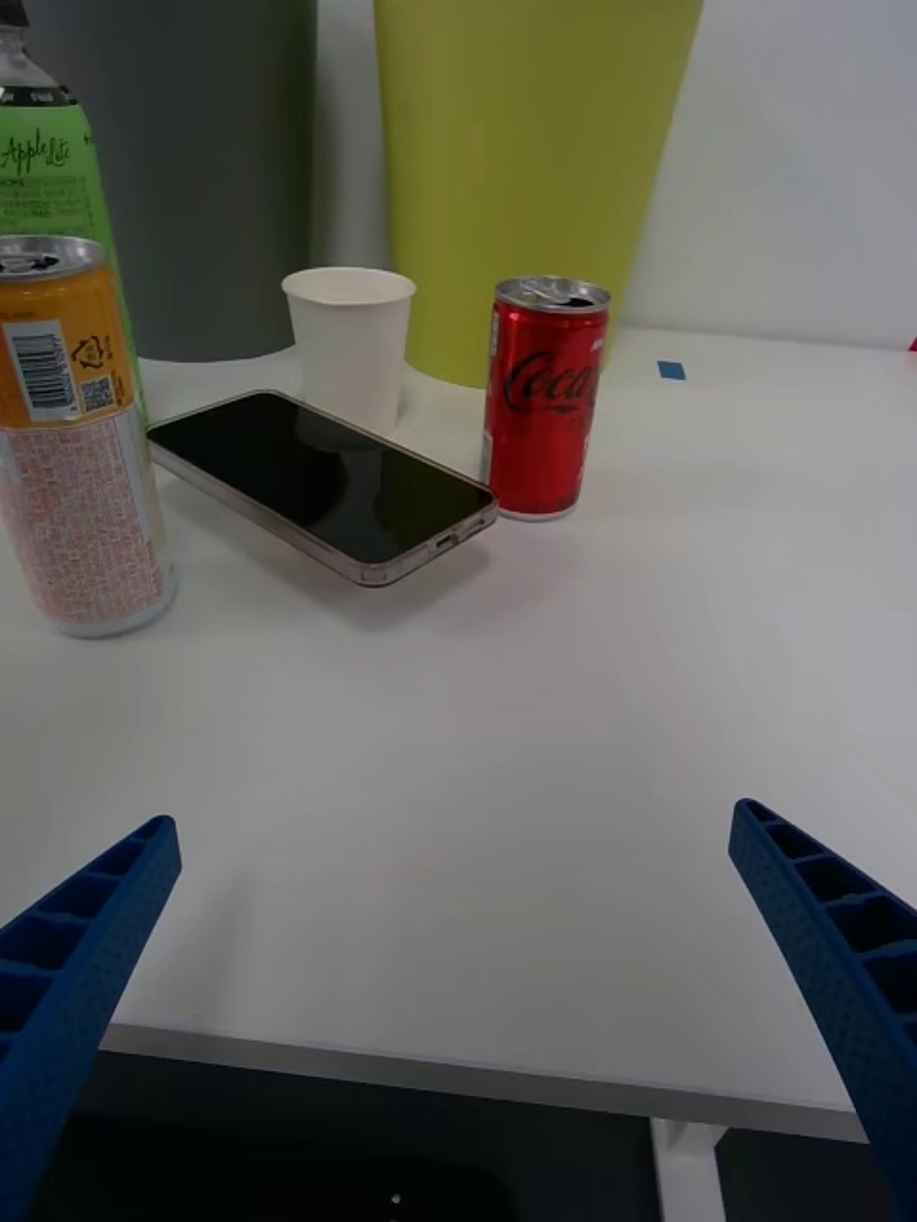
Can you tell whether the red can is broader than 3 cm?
Yes.
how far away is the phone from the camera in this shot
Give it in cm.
31.8 cm.
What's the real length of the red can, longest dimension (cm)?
11.1 cm.
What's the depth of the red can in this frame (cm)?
33.3 cm.
